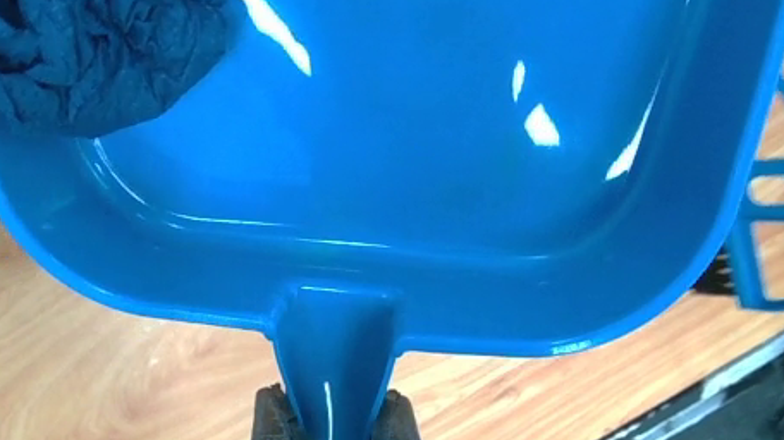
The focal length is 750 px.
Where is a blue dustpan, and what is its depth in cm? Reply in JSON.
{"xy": [442, 177], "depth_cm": 12.7}
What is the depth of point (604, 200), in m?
0.12
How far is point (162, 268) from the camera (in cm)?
12.7
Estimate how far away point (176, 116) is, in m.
0.13
